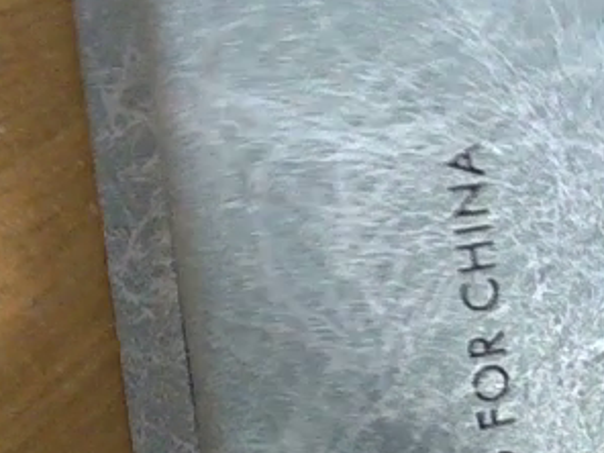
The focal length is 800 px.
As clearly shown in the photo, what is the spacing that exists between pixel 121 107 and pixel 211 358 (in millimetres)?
35

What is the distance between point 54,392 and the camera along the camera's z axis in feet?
0.34

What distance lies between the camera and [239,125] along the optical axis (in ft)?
0.30

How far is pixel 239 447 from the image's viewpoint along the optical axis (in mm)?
90

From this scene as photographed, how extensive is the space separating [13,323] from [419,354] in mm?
50

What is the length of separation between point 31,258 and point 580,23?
0.241ft

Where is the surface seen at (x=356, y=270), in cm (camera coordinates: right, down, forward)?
(0.6, 0.5, 9.4)

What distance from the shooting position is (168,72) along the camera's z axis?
0.09 meters

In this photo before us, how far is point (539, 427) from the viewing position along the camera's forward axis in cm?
9.6

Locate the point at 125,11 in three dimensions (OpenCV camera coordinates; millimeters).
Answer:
(-21, -26, 102)

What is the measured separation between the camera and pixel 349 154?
94 mm

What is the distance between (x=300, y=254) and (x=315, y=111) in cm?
1.6

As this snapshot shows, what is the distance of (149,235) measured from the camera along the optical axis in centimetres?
10.3

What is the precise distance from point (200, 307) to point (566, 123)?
49mm

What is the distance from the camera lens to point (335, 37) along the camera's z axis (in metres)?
0.09

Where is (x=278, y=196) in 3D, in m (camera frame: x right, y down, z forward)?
(-0.003, -0.003, 0.093)

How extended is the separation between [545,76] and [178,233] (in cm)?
4.8

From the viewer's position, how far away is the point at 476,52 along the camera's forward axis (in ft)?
0.32
